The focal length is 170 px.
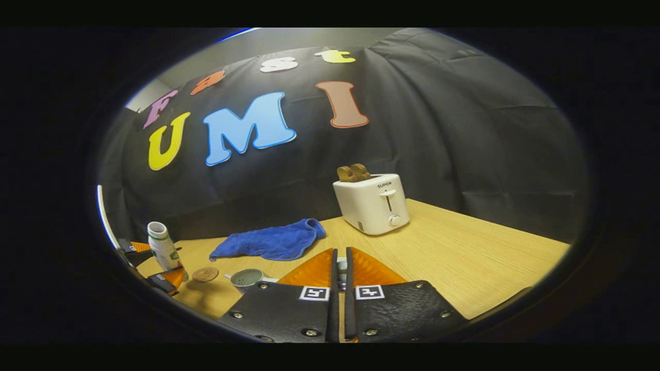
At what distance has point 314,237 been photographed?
1.431 ft

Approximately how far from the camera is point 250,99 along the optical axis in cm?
49.0

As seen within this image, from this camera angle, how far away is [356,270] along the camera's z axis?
0.328ft

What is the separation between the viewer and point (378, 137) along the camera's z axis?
1.752ft

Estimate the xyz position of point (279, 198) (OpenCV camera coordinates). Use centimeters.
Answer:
(-16.6, -1.5, 59.1)

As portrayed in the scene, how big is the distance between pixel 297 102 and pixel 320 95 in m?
0.086

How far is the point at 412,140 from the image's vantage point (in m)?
0.493

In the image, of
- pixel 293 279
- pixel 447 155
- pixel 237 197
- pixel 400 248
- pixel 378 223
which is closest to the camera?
pixel 293 279

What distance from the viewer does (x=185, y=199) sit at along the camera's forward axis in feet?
1.968

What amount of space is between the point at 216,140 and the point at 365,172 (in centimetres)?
58.0

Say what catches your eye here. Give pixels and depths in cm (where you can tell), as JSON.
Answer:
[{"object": "wooden table", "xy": [464, 257], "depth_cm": 17.7}, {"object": "open teapot", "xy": [246, 278]}, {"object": "teapot lid", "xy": [341, 267], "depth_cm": 11.3}, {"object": "white toaster", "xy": [373, 205], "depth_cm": 31.1}, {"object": "bottle", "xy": [162, 246]}, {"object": "round brown coaster", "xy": [204, 274]}]

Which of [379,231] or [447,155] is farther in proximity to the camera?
[447,155]

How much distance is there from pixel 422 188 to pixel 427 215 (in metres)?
0.189

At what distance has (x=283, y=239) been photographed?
0.470m

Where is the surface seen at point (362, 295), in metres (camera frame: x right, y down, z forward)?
(0.017, 0.050, 0.067)

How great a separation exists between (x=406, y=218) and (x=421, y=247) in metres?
0.097

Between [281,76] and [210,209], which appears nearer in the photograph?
[281,76]

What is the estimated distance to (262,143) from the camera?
20.70 inches
